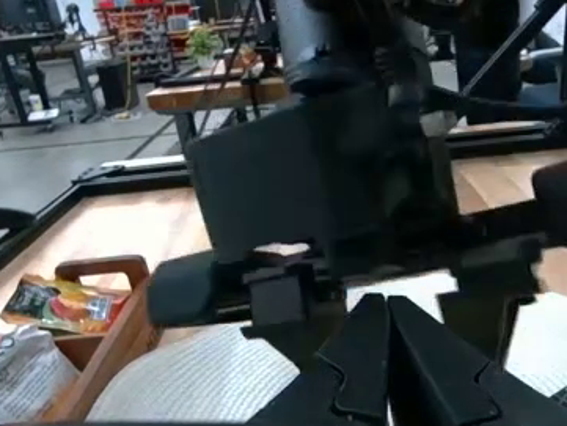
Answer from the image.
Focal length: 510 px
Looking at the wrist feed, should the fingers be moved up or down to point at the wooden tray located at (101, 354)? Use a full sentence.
Seen from the hand camera, aiming at the wooden tray calls for a shift down.
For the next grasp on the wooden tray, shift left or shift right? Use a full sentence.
In this image, the wooden tray sits on the gripper's left.
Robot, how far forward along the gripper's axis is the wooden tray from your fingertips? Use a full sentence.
The remaining forward travel before the fingers are even with the wooden tray is 184 mm.
